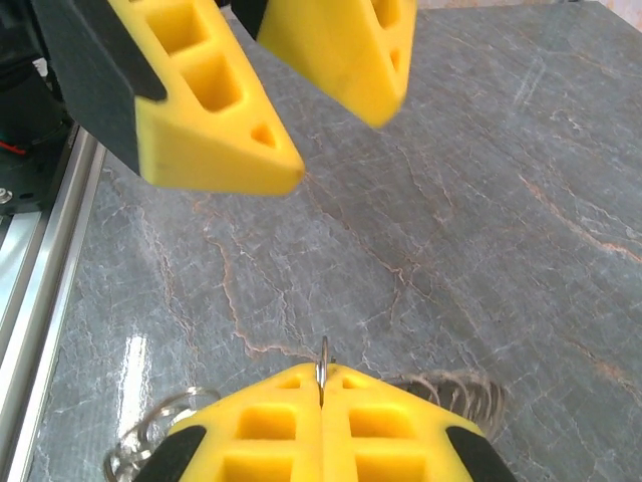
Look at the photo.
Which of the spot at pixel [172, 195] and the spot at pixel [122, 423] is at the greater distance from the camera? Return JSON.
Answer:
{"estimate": "spot at pixel [172, 195]"}
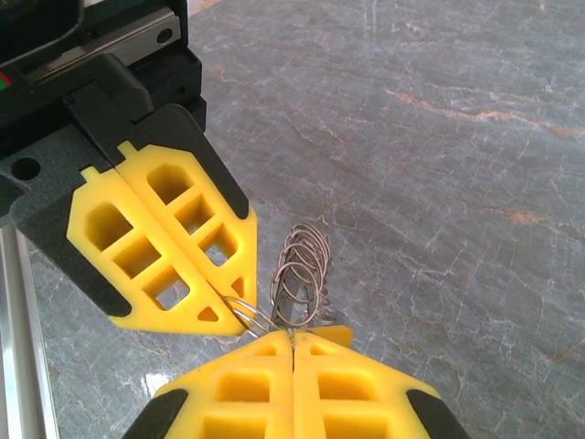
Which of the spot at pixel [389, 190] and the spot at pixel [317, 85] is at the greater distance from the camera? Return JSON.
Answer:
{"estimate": "spot at pixel [317, 85]"}
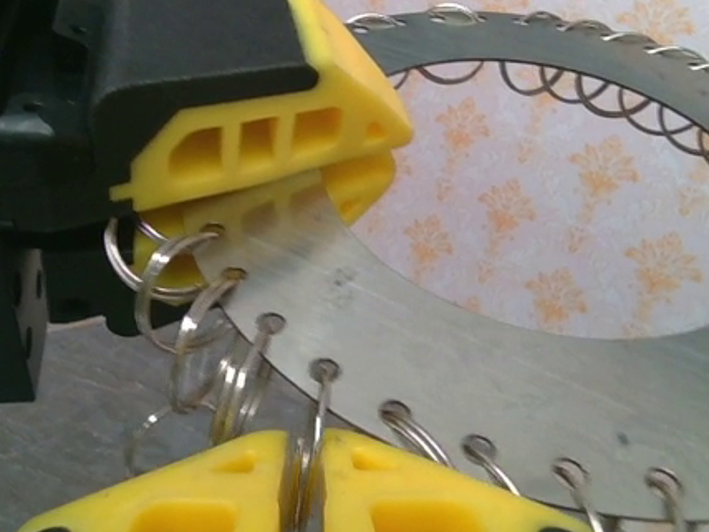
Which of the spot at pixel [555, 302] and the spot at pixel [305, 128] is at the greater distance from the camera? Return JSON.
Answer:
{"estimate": "spot at pixel [555, 302]"}
